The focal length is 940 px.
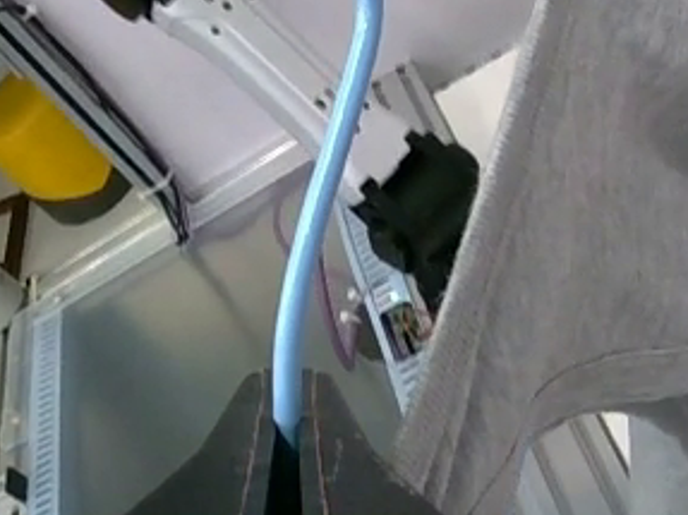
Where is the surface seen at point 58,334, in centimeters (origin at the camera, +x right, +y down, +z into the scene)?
(-31.1, 8.4, 100.4)

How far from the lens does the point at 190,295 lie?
93.7 centimetres

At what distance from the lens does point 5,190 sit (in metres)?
2.891

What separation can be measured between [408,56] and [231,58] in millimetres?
398

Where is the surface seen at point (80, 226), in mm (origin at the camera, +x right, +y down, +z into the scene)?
(-740, -87, 2589)

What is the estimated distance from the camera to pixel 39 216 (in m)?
2.738

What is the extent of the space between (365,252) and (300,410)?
2.382 ft

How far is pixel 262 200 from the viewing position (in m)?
0.974

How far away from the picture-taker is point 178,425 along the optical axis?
833 mm

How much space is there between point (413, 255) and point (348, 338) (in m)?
0.137

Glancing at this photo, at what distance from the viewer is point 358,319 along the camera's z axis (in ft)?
2.628

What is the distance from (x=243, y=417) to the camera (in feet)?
0.385

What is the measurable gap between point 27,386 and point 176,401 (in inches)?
8.52

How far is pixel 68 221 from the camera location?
2581 mm

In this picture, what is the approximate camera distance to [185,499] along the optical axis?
0.298 feet

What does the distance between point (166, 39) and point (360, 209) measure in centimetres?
34.7

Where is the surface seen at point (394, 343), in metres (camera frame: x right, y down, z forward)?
(0.040, 0.071, 0.767)
